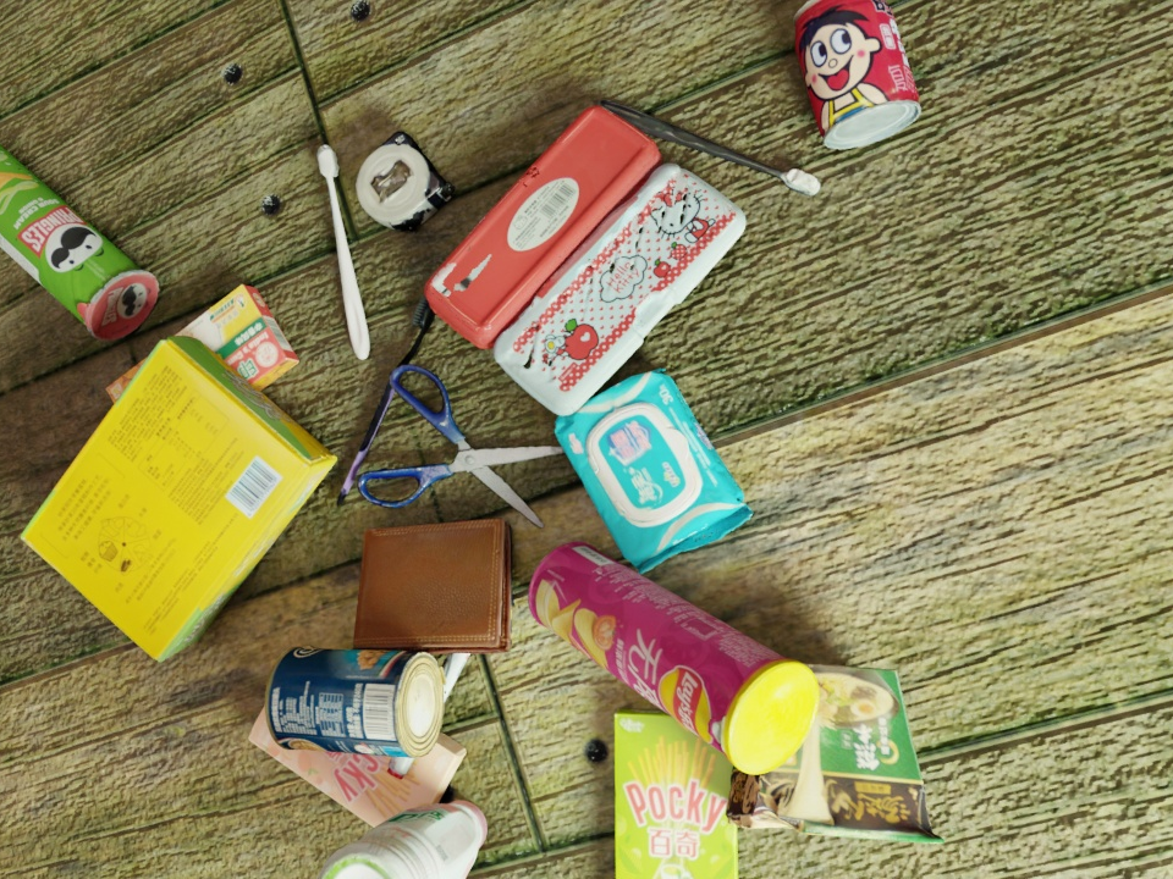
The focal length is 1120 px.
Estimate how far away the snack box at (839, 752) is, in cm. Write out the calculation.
Edge pixels: (731, 784), (923, 784)
Actual span ~ 12.4 cm
Span in the image = 923 - 731 = 192 px
Distance = focal length * actual span / span in the image = 1120 * 12.4 / 192 = 72.3 cm
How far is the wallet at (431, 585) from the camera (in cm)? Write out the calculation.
Edge pixels: (358, 585), (511, 585)
Actual span ~ 11.5 cm
Span in the image = 511 - 358 = 153 px
Distance = focal length * actual span / span in the image = 1120 * 11.5 / 153 = 84.2 cm
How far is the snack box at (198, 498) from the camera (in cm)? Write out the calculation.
Edge pixels: (262, 393), (91, 603)
Actual span ~ 21.6 cm
Span in the image = sqrt((262 - 91)**2 + (603 - 393)**2) = 271 px
Distance = focal length * actual span / span in the image = 1120 * 21.6 / 271 = 89.3 cm
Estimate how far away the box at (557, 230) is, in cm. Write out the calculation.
Edge pixels: (692, 173), (508, 375)
Actual span ~ 20.0 cm
Span in the image = sqrt((692 - 508)**2 + (375 - 173)**2) = 273 px
Distance = focal length * actual span / span in the image = 1120 * 20.0 / 273 = 82.1 cm
